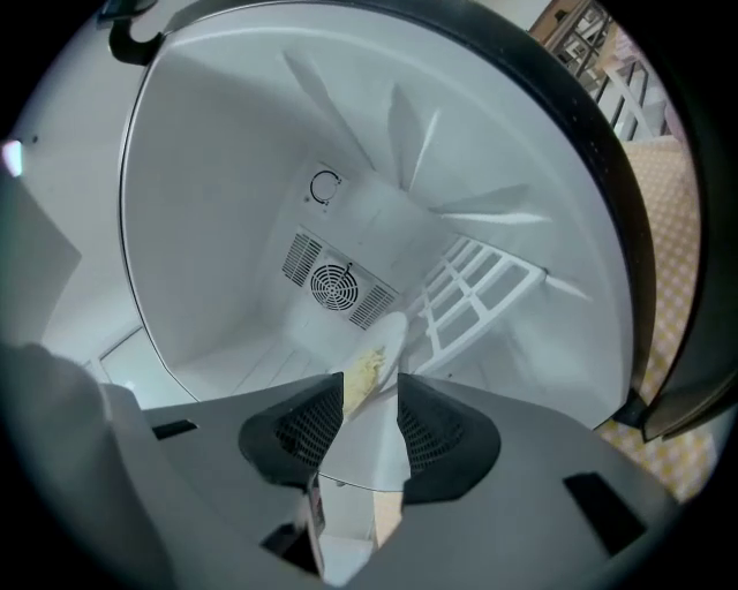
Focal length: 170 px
**Ignore everything else; how wide is the fan grille at pixel (334, 286)? Roughly is fine. Say it as you would aloud.**
Eighty-one millimetres.

**Find the depth of the fan grille at pixel (334, 286). Roughly is fine. Say it as you would aloud.**
Two hundred seventy millimetres.

